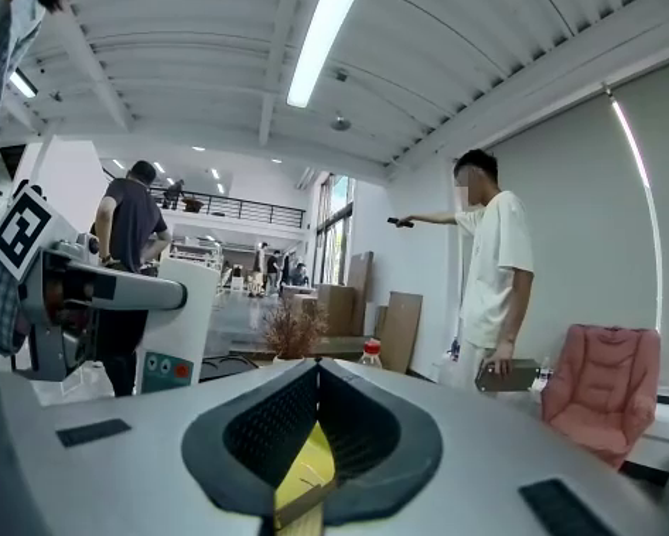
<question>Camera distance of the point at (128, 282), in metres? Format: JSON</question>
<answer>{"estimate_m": 0.13}</answer>
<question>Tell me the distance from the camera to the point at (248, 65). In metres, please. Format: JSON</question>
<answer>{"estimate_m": 1.38}</answer>
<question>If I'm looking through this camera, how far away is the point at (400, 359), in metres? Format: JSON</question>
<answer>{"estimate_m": 2.42}</answer>
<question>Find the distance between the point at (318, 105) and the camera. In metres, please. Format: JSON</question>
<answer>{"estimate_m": 1.93}</answer>
